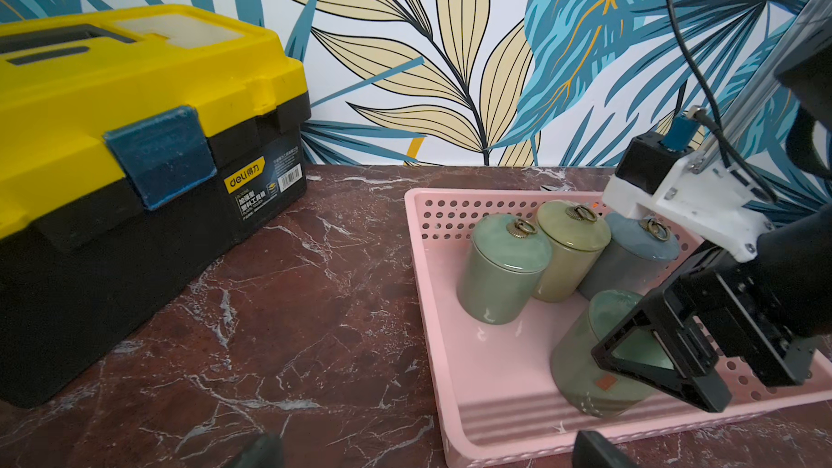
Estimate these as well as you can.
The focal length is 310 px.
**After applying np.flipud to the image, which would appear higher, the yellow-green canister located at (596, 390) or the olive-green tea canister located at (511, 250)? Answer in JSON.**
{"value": "the yellow-green canister"}

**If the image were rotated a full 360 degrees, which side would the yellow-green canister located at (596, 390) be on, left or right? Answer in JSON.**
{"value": "right"}

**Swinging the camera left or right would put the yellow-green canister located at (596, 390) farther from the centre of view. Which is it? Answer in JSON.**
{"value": "left"}

